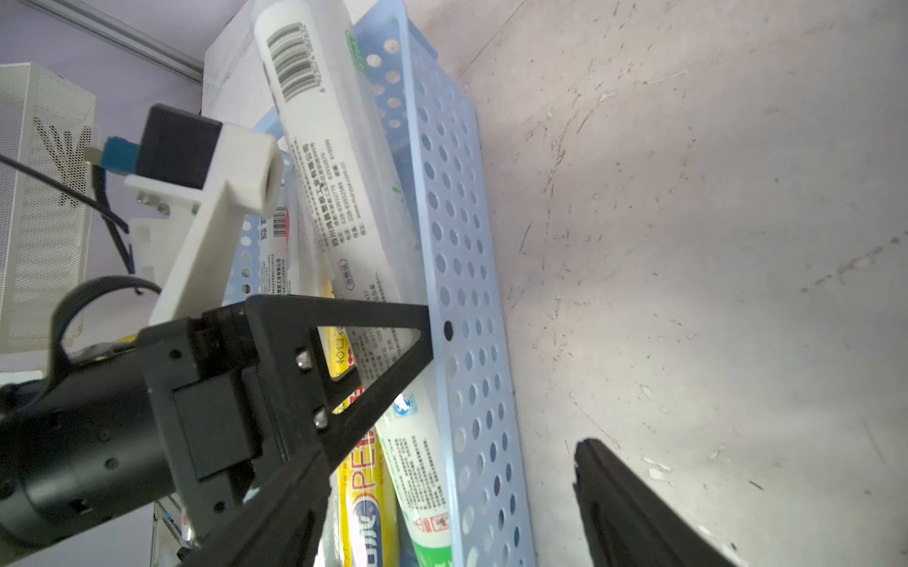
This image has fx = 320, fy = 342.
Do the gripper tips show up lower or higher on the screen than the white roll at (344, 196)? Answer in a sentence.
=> The gripper tips are lower in the 2D image.
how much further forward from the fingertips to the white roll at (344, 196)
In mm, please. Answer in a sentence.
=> In the gripper's forward direction, the gap from the tips to the white roll at (344, 196) measures 85 millimetres.
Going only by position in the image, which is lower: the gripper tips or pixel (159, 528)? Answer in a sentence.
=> Pixel (159, 528) is lower in the image.
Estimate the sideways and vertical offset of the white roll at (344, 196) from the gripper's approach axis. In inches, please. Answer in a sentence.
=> The in-plane displacement from the gripper axis to the white roll at (344, 196) amounts to 2 inches to the left and 2 inches up.
